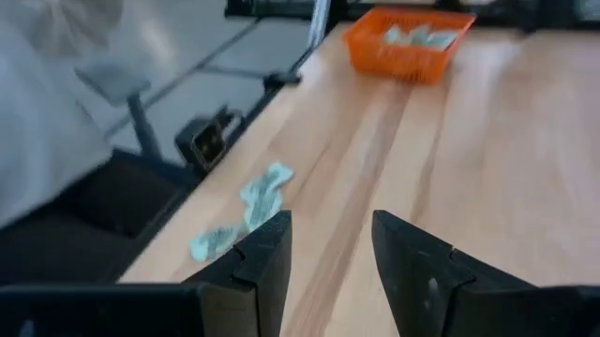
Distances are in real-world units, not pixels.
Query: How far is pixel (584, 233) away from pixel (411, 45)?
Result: 10.7 inches.
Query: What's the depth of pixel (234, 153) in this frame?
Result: 14.6 inches.
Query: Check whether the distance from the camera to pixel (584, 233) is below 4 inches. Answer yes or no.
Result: No.
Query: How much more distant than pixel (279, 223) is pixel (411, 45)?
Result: 11.7 inches.
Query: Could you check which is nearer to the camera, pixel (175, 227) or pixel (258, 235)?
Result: Pixel (258, 235).
